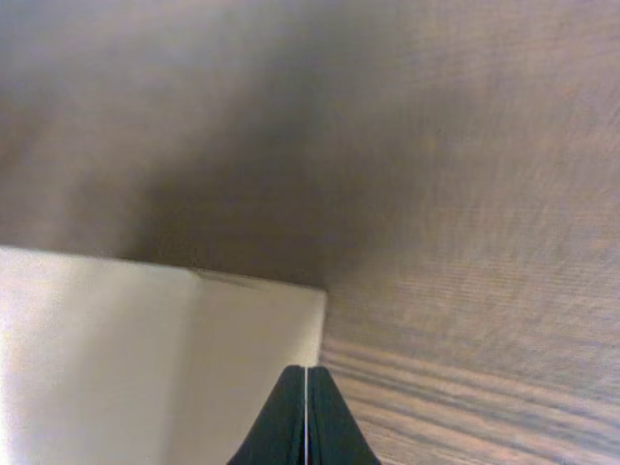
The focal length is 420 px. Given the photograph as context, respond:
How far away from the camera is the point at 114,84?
380mm

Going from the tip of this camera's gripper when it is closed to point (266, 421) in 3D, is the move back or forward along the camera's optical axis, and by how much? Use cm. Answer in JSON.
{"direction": "back", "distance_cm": 2.8}

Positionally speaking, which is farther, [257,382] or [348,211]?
[348,211]

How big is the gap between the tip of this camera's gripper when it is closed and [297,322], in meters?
0.112

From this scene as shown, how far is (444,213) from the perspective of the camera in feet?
0.694

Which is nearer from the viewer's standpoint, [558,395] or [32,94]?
[558,395]

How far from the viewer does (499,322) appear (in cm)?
19.0

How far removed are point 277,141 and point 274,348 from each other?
5.55 inches

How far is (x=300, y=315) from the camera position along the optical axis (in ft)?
0.688

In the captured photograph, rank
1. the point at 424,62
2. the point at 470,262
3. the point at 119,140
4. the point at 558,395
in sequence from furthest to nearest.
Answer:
the point at 119,140 → the point at 424,62 → the point at 470,262 → the point at 558,395

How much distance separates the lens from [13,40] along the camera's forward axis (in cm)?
51.1

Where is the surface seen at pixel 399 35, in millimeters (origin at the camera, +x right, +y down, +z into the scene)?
(53, -116, 245)

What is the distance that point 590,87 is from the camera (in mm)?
190

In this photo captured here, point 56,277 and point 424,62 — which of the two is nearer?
point 56,277

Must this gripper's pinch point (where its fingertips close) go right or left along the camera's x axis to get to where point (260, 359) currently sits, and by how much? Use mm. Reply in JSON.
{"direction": "left", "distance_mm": 20}

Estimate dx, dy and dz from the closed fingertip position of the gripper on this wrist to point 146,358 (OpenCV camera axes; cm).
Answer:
(-5.7, 1.0, 5.2)

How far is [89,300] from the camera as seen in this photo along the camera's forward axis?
17.1 centimetres

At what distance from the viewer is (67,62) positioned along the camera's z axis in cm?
43.2

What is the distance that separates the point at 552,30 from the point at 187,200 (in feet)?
0.793

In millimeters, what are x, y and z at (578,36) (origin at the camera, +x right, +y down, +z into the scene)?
(127, -93, 197)

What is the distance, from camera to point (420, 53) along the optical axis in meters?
0.236

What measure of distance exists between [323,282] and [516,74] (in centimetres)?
14.6

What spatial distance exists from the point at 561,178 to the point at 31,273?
25.2 cm

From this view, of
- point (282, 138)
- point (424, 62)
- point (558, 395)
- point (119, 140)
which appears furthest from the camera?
point (119, 140)

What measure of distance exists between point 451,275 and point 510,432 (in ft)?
0.234

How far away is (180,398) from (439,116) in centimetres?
18.2

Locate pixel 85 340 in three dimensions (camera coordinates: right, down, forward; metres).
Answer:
(-0.090, 0.043, 0.167)
